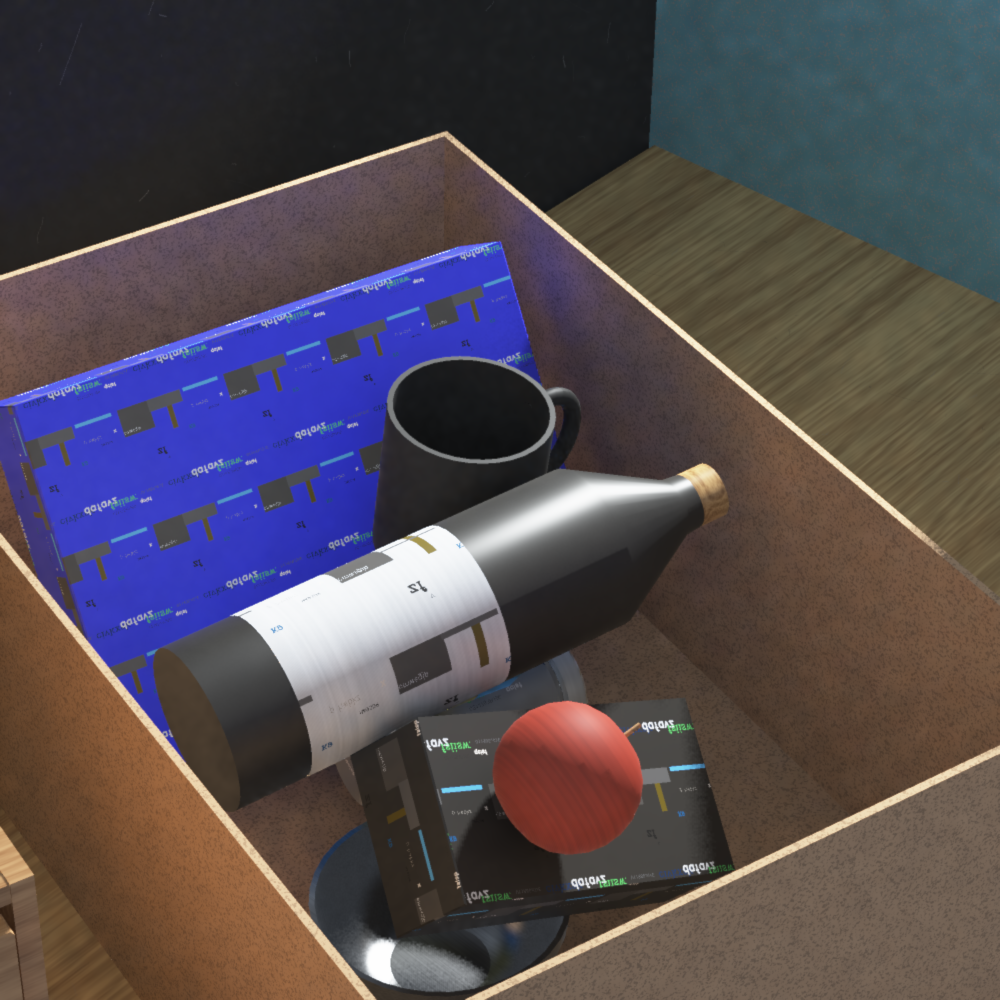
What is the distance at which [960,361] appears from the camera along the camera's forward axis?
198.8cm

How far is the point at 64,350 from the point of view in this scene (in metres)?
1.712

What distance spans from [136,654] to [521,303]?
34.6 cm

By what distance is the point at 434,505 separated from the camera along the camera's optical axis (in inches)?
61.31

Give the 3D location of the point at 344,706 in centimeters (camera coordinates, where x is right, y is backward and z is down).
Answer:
(-7.5, -143.1, 10.0)

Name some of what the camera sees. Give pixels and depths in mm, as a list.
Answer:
- mug (467, 427): 1631 mm
- bottle (421, 625): 1447 mm

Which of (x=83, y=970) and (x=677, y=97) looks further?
(x=677, y=97)

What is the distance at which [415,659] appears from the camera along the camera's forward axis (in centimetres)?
144.5

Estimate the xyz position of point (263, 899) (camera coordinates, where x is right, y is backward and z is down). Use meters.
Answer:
(-0.105, -1.312, 0.178)

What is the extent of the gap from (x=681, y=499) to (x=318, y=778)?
0.916 ft

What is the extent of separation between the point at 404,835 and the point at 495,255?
1.300ft

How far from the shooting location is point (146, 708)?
1.587 m

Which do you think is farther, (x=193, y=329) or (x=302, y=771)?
(x=193, y=329)

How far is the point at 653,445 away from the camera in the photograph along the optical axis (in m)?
1.693

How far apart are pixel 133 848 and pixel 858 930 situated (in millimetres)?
357

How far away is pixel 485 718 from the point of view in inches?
57.02

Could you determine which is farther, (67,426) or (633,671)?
(633,671)

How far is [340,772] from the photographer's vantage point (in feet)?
5.391
